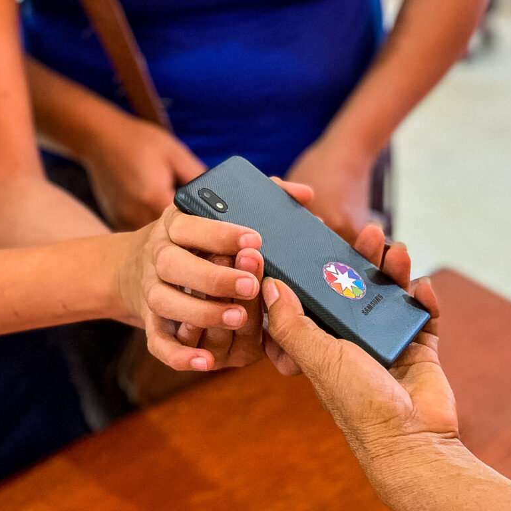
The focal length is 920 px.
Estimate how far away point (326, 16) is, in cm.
62.1
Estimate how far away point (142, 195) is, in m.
0.582
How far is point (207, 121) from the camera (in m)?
0.635
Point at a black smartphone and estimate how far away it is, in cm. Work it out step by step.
Location: (309, 260)
Opposite edges: (203, 174), (407, 342)
Size in the image = √((407 - 203)² + (342 - 174)²) = 264 px
Physical size ≈ 13.2 cm
Distance from the camera = focal length × physical size / size in the image = 920 × 13.2 / 264 = 46.0 cm
